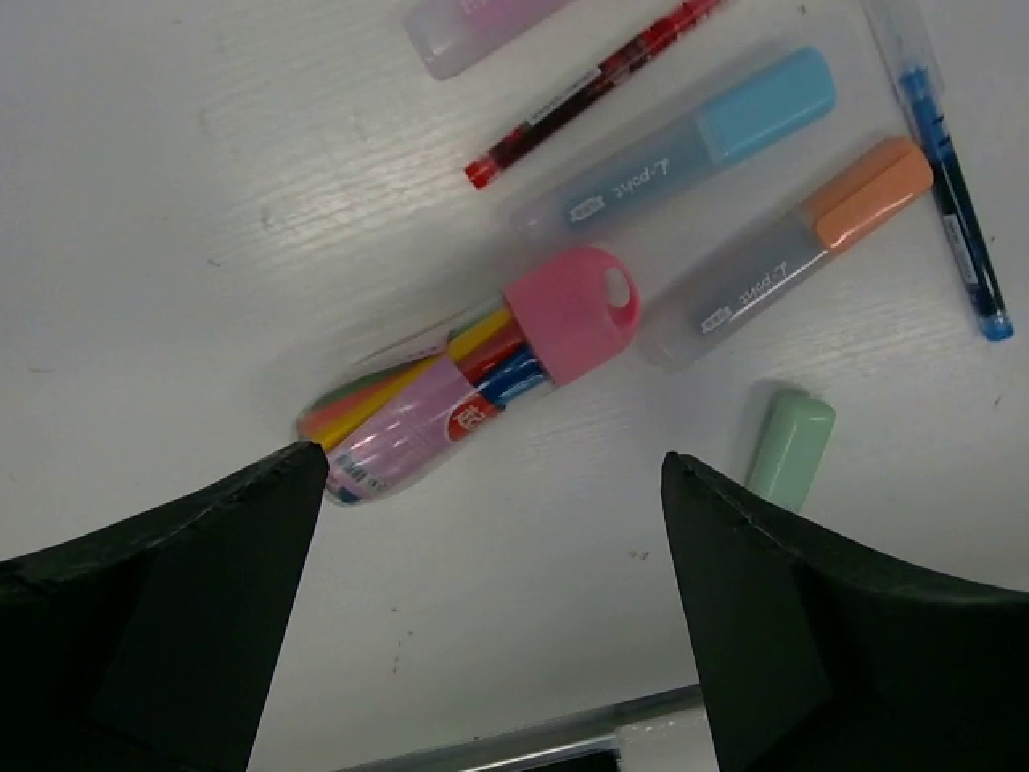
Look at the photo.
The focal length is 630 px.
1. how long is the thing, the blue highlighter at pixel (x=791, y=92)
Approx. 4.6 in.
2. What gripper opening do I need for the blue highlighter at pixel (x=791, y=92)?
Approx. 0.9 in.
3. Report the depth value at the blue highlighter at pixel (x=791, y=92).
Approx. 8.3 in.
4. Camera-to-thin red pen at pixel (x=669, y=28) range?
Approx. 8.3 in.
